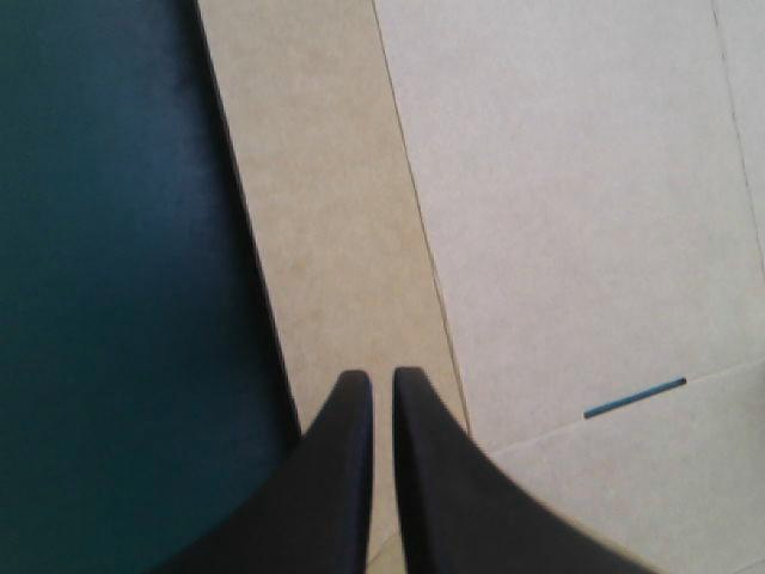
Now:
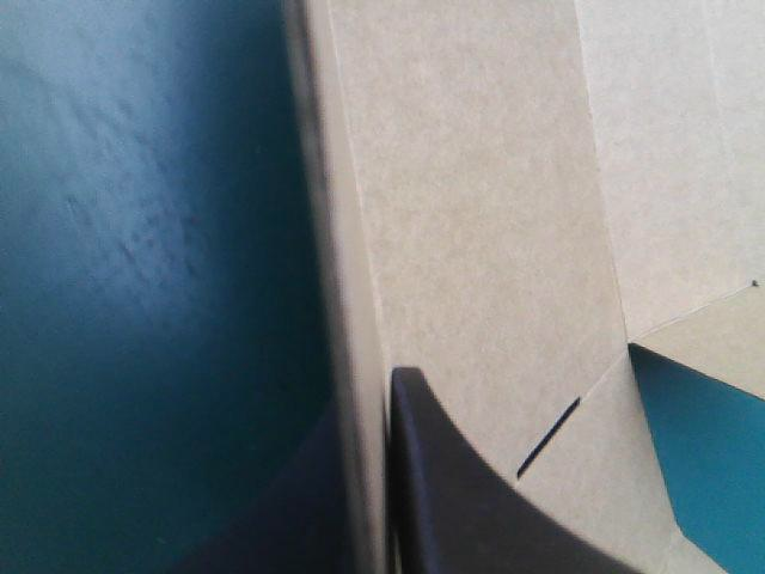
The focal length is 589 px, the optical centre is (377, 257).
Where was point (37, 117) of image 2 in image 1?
out of view
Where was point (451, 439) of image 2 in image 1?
on the gripper
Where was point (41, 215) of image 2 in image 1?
out of view
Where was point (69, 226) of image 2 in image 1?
out of view
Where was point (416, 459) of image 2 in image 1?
on the gripper
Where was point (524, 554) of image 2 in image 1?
on the gripper
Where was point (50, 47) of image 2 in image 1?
out of view
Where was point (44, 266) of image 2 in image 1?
out of view
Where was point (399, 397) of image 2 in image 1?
on the gripper
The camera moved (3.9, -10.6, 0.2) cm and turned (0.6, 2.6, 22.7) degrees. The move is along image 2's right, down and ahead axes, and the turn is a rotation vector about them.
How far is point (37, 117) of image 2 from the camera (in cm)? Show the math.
Same point in image 1: out of view, so can't triangulate
Depth by eye ~ 23.7 cm
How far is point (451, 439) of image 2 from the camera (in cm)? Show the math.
Same point in image 1: it moves with the camera, so can't triangulate
Depth by eye ~ 8.8 cm
